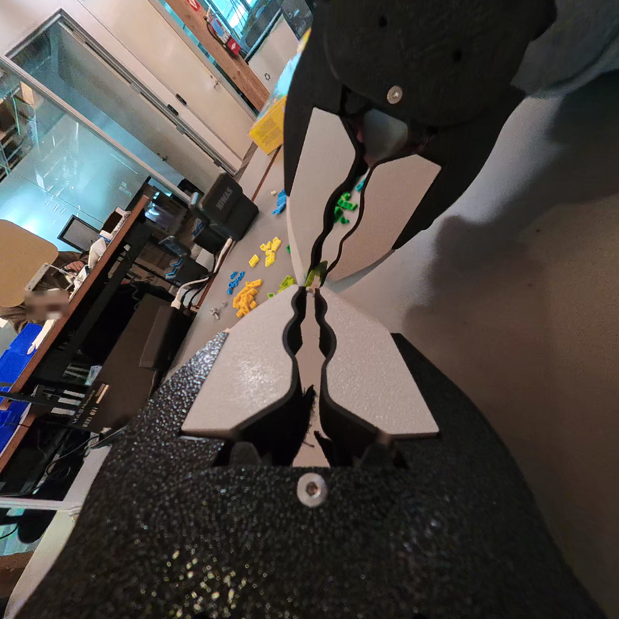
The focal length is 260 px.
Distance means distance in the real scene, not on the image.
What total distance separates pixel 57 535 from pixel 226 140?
5050 mm

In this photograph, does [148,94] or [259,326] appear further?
[148,94]

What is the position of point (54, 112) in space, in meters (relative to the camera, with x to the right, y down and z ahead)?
(-2.870, -2.223, 2.928)

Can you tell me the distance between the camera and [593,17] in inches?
4.89

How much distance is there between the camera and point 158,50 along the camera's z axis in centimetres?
359.3

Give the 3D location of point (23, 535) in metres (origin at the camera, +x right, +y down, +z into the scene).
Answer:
(-1.535, 1.216, 1.395)

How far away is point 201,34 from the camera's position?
2.726 metres

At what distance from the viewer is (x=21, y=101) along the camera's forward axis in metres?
2.760

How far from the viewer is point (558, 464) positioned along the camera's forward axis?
10.1 centimetres

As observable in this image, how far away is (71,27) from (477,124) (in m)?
5.209

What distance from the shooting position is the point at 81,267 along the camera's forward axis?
4.989ft

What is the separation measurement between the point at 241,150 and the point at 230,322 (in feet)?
16.561

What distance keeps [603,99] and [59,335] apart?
1.821 meters

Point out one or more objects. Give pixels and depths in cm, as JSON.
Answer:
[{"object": "blue bricks", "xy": [235, 281], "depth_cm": 39.1}, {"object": "green bricks", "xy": [345, 207], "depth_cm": 28.4}, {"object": "lime-green plate", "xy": [316, 273], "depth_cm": 15.0}, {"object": "yellow bricks", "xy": [248, 296], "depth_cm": 33.0}, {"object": "yellow box", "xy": [268, 130], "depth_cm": 56.5}]

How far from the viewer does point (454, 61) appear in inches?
3.78

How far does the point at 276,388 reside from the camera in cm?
7.3

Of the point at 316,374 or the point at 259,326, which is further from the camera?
the point at 316,374

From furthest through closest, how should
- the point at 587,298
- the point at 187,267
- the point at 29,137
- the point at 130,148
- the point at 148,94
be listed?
the point at 130,148
the point at 148,94
the point at 29,137
the point at 187,267
the point at 587,298
